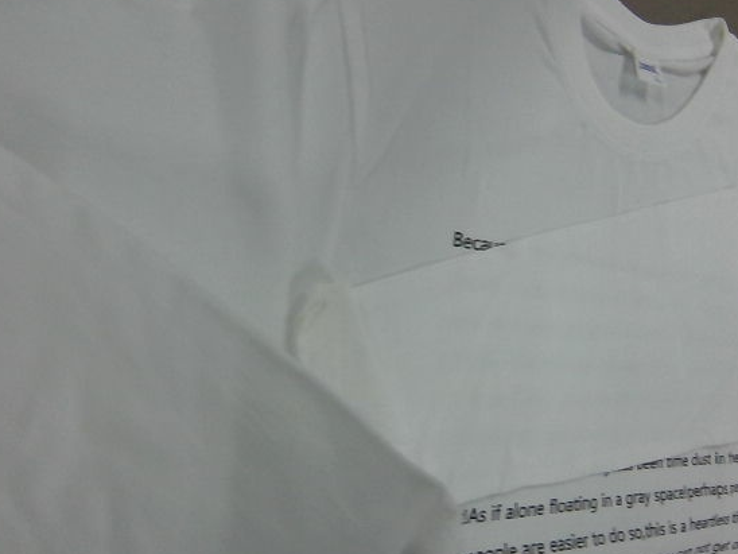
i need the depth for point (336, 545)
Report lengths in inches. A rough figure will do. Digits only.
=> 8
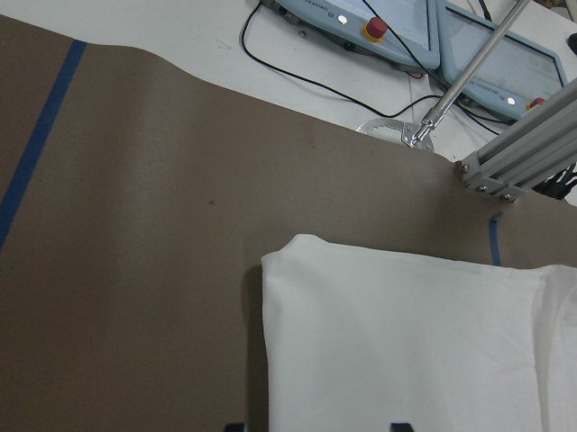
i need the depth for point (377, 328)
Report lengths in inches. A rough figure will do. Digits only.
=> 12
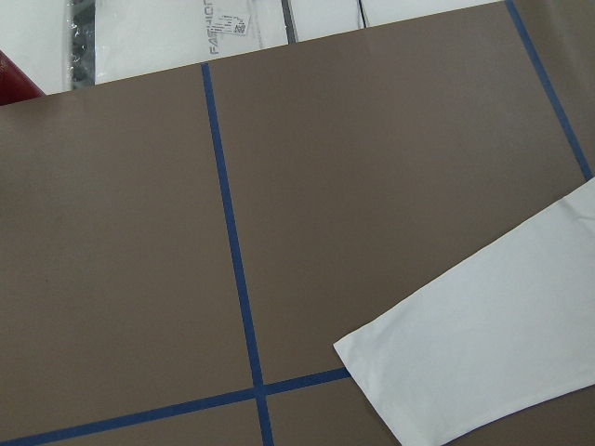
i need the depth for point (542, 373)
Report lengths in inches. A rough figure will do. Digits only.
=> 17
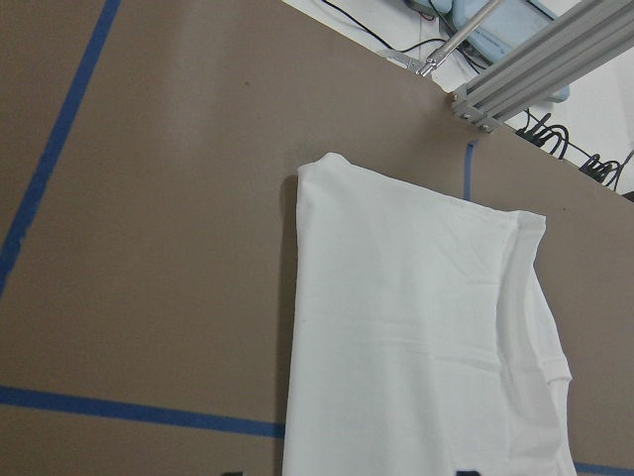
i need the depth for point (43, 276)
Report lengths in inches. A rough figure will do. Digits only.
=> 11
